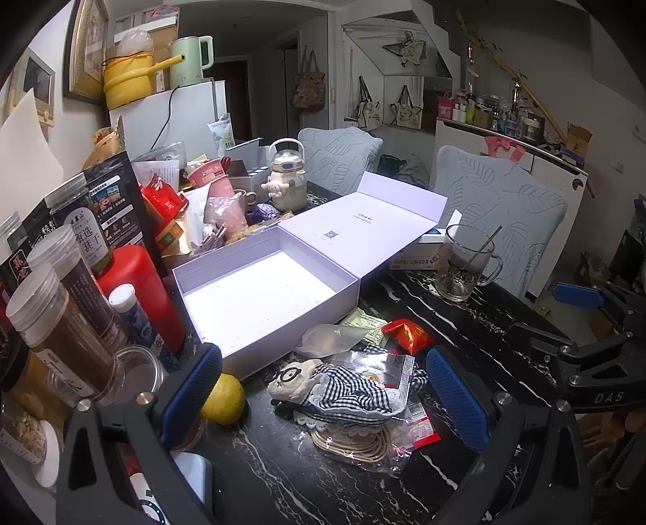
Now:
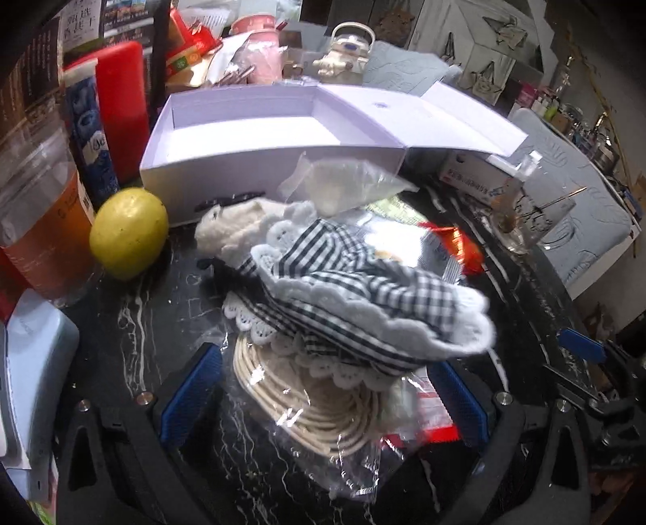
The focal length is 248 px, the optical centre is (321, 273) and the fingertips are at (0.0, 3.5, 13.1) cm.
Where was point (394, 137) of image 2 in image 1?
[349, 272]
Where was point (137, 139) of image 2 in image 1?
[174, 321]
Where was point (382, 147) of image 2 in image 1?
[345, 288]
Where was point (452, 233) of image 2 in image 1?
[403, 327]
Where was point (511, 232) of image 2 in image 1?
[452, 290]
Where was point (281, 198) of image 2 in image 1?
[301, 354]
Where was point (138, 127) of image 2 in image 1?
[169, 309]
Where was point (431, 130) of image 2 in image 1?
[373, 240]
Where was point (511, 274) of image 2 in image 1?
[460, 320]
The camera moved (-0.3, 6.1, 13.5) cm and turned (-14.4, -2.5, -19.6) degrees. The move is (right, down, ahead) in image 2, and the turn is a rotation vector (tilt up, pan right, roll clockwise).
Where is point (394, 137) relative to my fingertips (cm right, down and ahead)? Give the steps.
Same point in image 1: (349, 272)
Lens distortion: too large to triangulate
Estimated depth ~ 21.0 cm
Right of the camera ~ 7.1 cm
Down from the camera ~ -13.4 cm
Offset = (right, down, depth) - fingertips = (7.1, -13.4, 21.0) - (0.0, 3.5, 13.1) = (7.1, -16.9, 7.9) cm
If I closed now, would that point be between the fingertips? no
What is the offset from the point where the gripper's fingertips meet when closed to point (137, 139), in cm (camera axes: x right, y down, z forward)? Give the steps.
Same point in image 1: (174, 321)
Lens distortion: too large to triangulate
Estimated depth ~ 17.6 cm
Right of the camera ~ -19.3 cm
Down from the camera ~ -14.0 cm
Offset = (right, down, depth) - fingertips = (-19.3, -14.0, 17.6) - (0.0, 3.5, 13.1) = (-19.3, -17.5, 4.5) cm
If I closed now, would that point be between the fingertips? no
